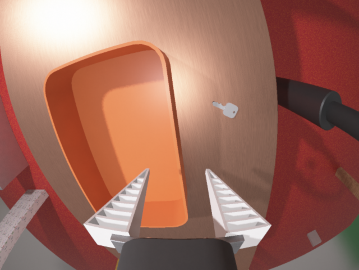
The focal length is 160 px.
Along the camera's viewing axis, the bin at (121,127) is 10.5 inches out.
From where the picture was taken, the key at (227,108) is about 9.8 inches away.
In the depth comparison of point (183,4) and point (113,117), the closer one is point (183,4).
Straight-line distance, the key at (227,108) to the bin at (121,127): 7.3 inches.
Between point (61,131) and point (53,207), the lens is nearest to point (61,131).
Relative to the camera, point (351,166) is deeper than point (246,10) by 40.4 inches.
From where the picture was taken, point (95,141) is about 11.0 inches away.
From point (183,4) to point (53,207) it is 96.9 inches.
